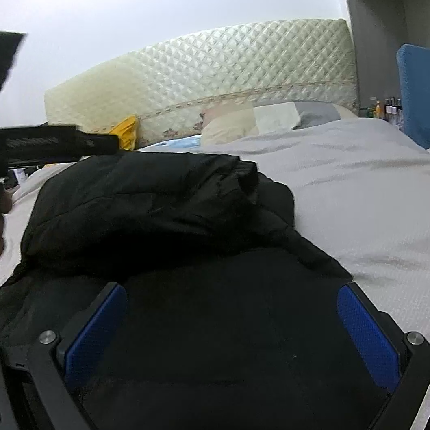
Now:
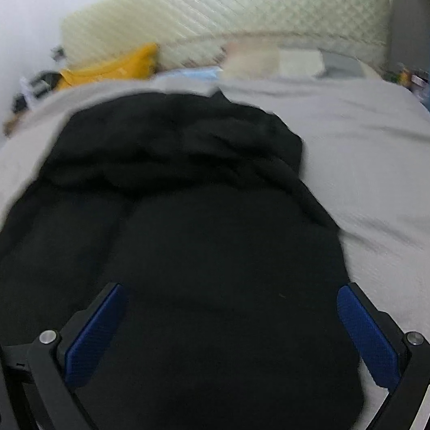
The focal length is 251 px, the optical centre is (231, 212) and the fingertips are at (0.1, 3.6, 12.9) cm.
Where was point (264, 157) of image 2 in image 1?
[252, 212]
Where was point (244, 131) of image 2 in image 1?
[229, 176]
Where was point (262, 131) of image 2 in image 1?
[247, 179]
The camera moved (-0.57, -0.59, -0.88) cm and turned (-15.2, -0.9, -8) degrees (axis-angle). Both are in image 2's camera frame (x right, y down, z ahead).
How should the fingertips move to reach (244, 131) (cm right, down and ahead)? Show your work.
In image 1: (229, 176)
Lens distortion: too large to triangulate
Depth by eye: about 32.6 cm
Right of the camera: about 1.7 cm
Down from the camera: about -10.9 cm
From the fingertips = (right, down, depth) - fingertips = (1.7, -10.9, 32.6) - (0.1, 3.6, 12.9) = (1.6, -14.5, 19.7) cm
Is that point where the fingertips would close? no
